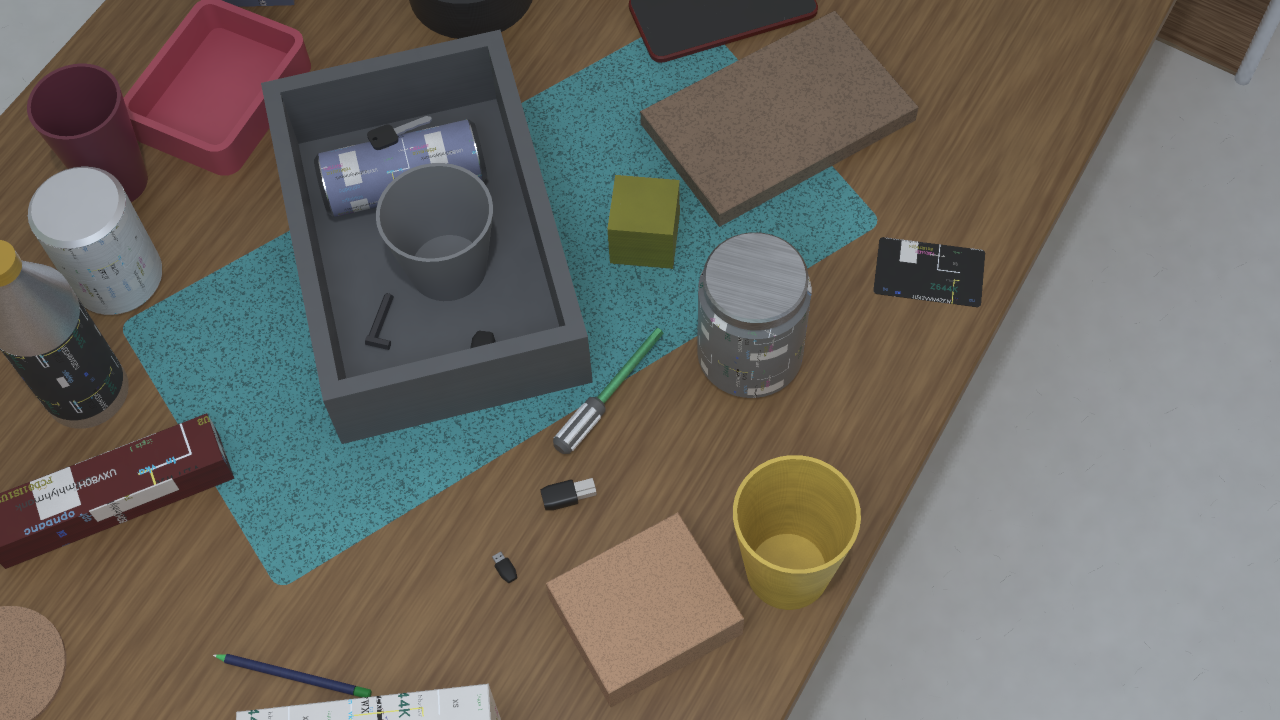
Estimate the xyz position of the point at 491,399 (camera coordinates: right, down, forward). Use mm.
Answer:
(-115, 30, 1285)

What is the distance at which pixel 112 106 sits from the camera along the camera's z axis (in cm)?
135.4

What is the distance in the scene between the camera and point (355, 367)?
1312 millimetres

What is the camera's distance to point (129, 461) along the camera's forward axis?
48.86 inches

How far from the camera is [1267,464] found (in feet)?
6.611

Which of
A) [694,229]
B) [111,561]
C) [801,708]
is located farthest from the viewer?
[801,708]

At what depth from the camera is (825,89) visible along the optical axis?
1406 mm

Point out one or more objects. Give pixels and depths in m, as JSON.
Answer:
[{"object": "hex key", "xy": [379, 323], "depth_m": 1.322}, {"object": "box", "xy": [777, 117], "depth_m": 1.394}]

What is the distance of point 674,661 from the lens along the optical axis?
117.2cm

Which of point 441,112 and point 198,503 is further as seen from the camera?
point 441,112

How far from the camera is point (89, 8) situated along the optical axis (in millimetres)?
2390

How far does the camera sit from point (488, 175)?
1394 millimetres

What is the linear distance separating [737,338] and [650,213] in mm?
159

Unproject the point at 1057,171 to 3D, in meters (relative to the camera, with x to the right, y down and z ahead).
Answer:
(0.348, -0.157, 1.386)

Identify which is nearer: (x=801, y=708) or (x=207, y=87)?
(x=207, y=87)

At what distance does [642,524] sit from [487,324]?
21.1 centimetres

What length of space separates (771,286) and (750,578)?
0.690 ft

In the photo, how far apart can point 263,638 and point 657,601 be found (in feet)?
0.952
